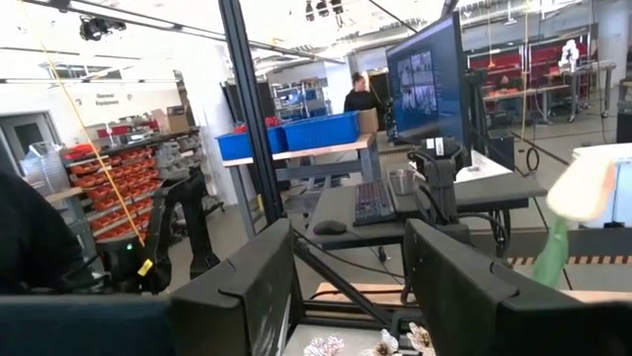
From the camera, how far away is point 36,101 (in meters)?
3.458

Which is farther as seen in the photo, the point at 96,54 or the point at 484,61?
the point at 484,61

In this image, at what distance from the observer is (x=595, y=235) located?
248.5cm

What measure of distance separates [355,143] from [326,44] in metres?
3.011

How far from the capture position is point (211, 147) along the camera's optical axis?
3.950 metres

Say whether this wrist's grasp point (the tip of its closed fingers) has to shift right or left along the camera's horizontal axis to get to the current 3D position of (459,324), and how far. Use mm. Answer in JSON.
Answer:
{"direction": "right", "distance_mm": 21}

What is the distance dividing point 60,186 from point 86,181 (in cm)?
23.3

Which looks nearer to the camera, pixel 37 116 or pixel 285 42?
pixel 37 116

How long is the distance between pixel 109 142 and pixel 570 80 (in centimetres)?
632.3

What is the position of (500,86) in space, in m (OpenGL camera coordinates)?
(2.820, 1.448, -4.947)

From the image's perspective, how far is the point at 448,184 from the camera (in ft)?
1.722

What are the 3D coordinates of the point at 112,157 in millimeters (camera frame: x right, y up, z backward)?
(-2144, 221, -3257)

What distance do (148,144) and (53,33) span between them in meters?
1.633

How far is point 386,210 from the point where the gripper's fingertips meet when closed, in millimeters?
1073

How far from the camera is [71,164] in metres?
2.845

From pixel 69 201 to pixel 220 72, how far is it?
6.959 feet

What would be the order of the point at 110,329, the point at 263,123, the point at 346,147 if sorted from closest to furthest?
the point at 110,329 → the point at 263,123 → the point at 346,147

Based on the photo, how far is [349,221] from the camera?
3.880ft

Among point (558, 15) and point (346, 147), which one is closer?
point (346, 147)

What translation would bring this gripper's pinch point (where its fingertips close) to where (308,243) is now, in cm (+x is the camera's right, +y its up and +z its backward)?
(-3.8, -14.0, -67.6)

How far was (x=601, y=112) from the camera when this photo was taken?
15.440 feet

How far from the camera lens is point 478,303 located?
0.063 metres

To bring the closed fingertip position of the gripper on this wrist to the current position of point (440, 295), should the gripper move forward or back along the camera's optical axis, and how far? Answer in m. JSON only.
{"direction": "back", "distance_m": 0.031}

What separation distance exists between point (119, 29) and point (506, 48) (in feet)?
17.319

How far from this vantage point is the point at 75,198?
109.26 inches

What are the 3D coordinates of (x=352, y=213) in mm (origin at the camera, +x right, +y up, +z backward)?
(125, -132, -1244)

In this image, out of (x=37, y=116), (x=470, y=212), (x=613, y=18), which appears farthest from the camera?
(x=613, y=18)
